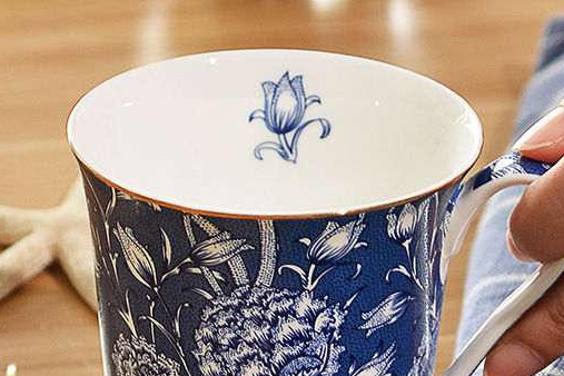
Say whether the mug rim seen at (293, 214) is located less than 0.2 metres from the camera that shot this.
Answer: No.
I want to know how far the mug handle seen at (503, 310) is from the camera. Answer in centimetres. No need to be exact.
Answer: About 39 centimetres.
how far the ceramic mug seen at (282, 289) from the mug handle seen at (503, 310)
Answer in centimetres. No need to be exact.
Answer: About 6 centimetres.
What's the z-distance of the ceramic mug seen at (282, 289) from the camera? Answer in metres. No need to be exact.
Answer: About 0.36 metres.
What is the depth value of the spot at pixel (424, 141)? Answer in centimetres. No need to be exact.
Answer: About 41 centimetres.
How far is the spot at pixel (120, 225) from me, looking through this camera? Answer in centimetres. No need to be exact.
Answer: About 37 centimetres.
